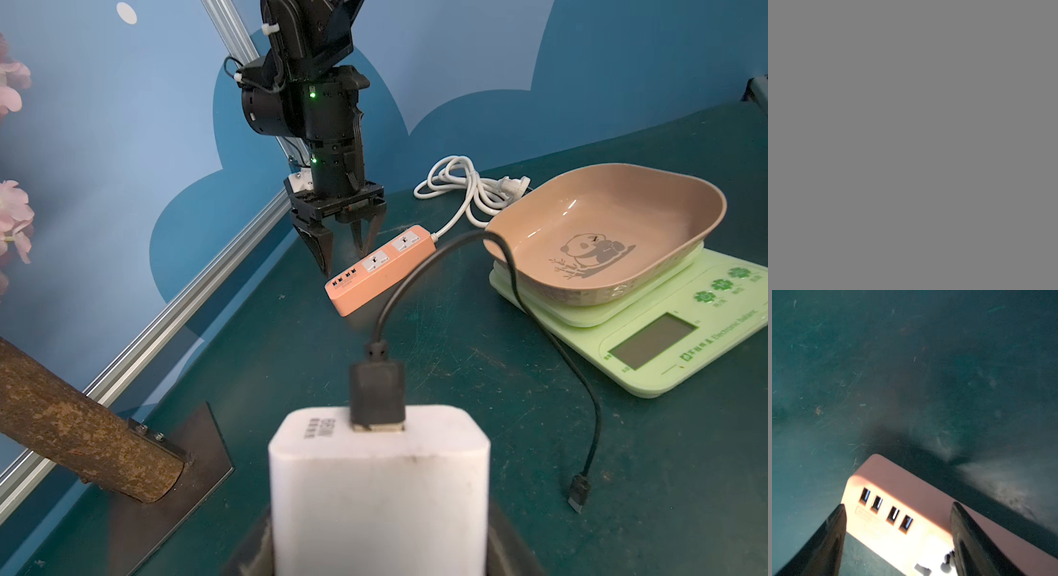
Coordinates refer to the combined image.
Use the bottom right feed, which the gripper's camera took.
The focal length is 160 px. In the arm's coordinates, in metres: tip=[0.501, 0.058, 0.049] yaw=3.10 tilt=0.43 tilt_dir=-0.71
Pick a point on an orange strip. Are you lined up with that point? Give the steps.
Orange strip: at (913, 488)
Spot straight below the gripper: (898, 509)
Gap right in the picture ≈ 0.007 m
Gap up in the picture ≈ 0.008 m
Picture right, in the arm's axes = (cos(yaw), sin(yaw)) = (cos(3.10), sin(3.10)) = (-0.999, 0.042)
Picture up, in the arm's axes = (-sin(yaw), cos(yaw)) = (-0.042, -0.999)
Move = gap right × picture right + gap up × picture up = 0.007 × (-0.999, 0.042) + 0.008 × (-0.042, -0.999) = (-0.007, -0.008) m
New position = tip + move = (0.501, 0.058) + (-0.007, -0.008) = (0.494, 0.050) m
Distance to move = √((-0.007)² + (-0.008)²) = 0.011 m
Lined up (within 0.02 m)? 0.011 < 0.02, so yes
